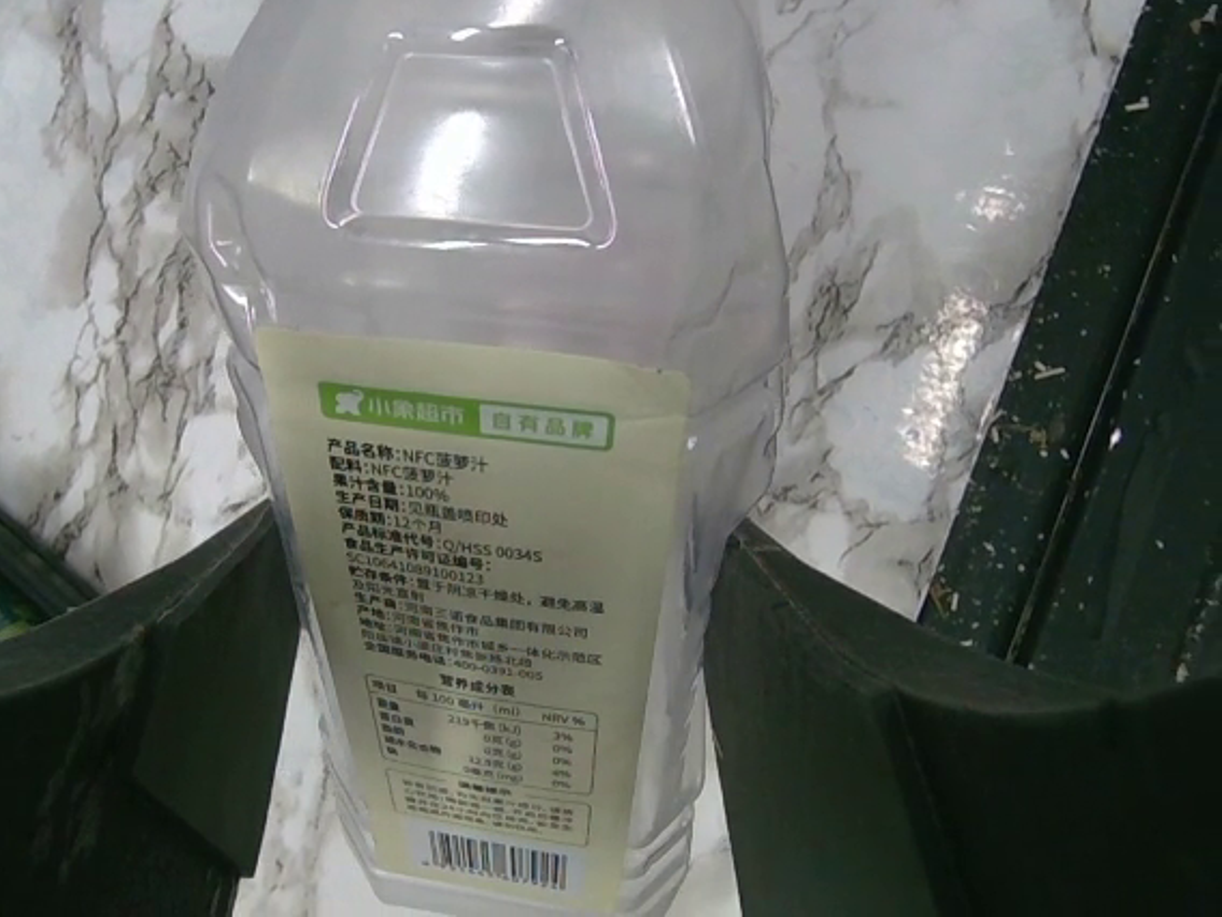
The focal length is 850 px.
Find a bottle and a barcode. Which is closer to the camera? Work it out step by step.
Bottle: at (482, 233), depth: about 8.9 cm
Barcode: at (478, 857), depth: about 15.8 cm
Comparison: 8.9 < 15.8
Answer: bottle
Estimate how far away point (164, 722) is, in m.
0.086
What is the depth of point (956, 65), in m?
0.295
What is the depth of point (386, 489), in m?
0.108
